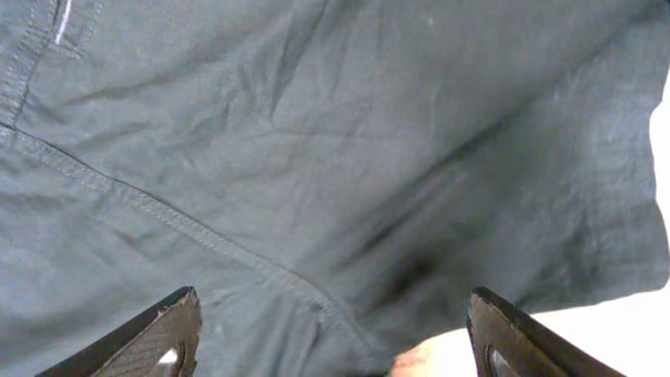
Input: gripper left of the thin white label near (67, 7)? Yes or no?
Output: no
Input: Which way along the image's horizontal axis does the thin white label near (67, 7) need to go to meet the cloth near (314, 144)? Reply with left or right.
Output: right
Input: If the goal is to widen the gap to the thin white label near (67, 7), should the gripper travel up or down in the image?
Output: down
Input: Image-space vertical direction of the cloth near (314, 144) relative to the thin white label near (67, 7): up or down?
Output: down
